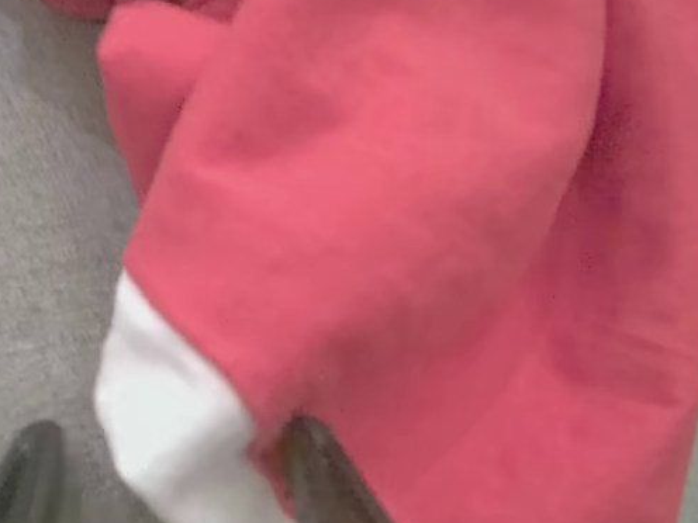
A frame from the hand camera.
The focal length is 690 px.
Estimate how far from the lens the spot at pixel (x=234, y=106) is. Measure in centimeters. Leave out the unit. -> 9.7
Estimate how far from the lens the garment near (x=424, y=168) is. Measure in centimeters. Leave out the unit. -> 10.2
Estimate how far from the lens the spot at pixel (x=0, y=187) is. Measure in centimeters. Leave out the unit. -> 11.9
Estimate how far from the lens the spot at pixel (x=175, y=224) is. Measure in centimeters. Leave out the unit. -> 9.0
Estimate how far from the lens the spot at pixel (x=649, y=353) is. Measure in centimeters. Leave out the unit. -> 13.1
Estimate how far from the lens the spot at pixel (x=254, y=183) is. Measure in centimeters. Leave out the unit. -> 9.4
